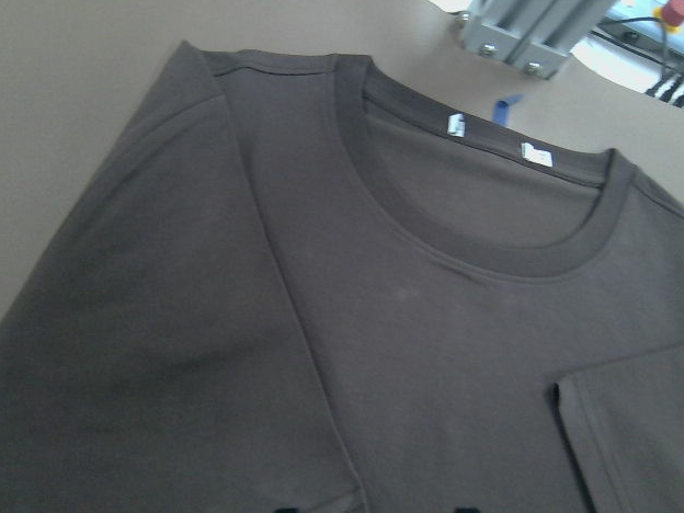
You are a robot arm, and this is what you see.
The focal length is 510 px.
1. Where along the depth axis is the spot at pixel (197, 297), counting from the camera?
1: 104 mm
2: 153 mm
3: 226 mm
3
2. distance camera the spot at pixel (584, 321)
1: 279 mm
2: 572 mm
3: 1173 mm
1
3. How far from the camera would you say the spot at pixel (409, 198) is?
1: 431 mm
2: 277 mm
2
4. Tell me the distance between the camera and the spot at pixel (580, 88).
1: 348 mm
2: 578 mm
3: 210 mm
1
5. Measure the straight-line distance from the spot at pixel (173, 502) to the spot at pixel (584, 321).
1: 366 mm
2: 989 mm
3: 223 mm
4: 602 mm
3
